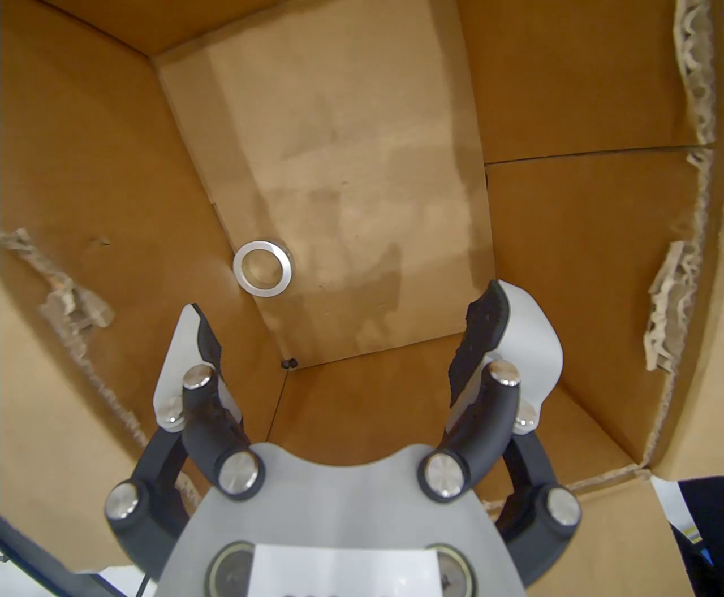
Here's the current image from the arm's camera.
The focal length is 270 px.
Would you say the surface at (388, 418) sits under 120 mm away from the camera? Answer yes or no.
no
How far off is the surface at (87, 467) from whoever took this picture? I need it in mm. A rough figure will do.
about 107 mm
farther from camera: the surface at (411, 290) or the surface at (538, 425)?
the surface at (411, 290)
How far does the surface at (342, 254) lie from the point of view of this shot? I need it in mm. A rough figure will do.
about 234 mm
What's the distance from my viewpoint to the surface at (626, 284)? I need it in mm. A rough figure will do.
about 111 mm
